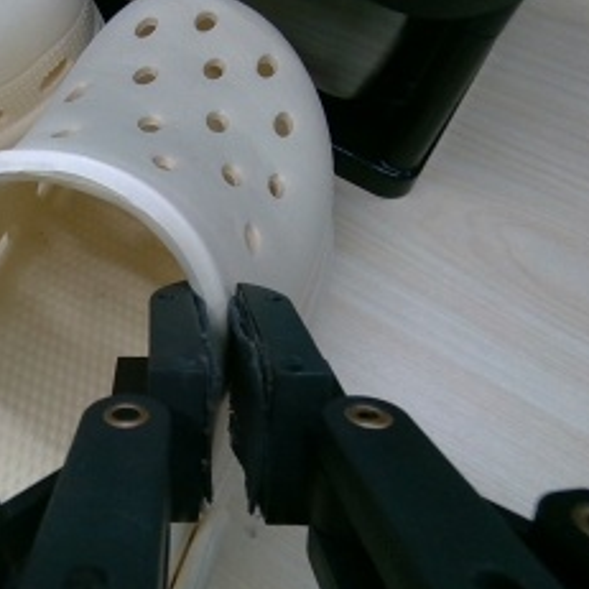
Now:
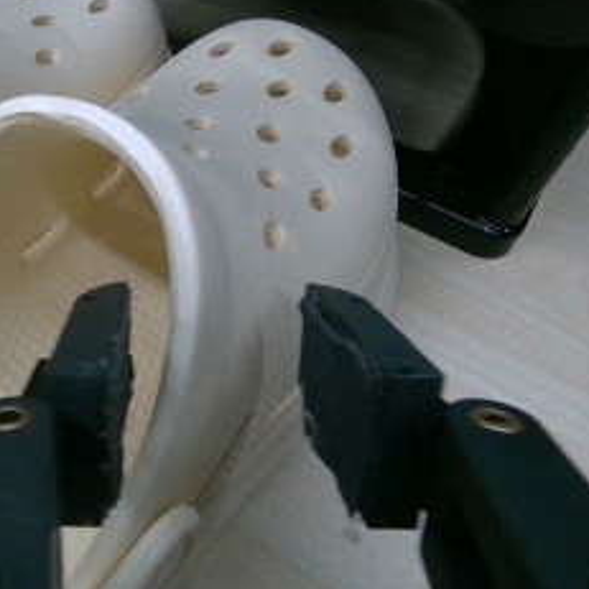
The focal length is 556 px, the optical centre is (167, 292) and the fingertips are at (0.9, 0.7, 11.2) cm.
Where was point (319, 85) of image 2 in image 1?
[251, 59]
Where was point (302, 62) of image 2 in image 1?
[229, 35]
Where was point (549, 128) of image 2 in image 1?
[434, 84]
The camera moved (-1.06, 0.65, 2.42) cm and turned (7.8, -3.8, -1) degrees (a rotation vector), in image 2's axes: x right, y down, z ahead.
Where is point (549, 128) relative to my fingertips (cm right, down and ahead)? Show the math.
Same point in image 1: (434, 84)
Lens distortion: small
Without the rotation = (434, 84) rotated by (-7.8, 3.8, 1) degrees = (472, 166)
Disparity in x = 472 − 549 = -77 px
Pixels from centre = 472 − 167 = 305 px
Depth = (focal length × move right − pixels from centre × move ahead) / disparity = (556 × (-1.06) − 305 × 2.42) / (-77) = (-589.36 − 738.1) / (-77) = -1327.46 / (-77) = 17.2 cm
Right of the camera = (x − centre x) × depth / focal length = (549 − 167) × 17.2 / 556 = 11.8 cm
Down from the camera = (y − centre y) × depth / focal length = (128 − 292) × 17.2 / 556 = -5.1 cm
From the fingertips = (right, down, depth) − fingertips = (11.8, -5.1, 17.2) − (0.9, 0.7, 11.2) = (10.9, -5.8, 6.0) cm
If I closed now, would that point be between the fingertips? no
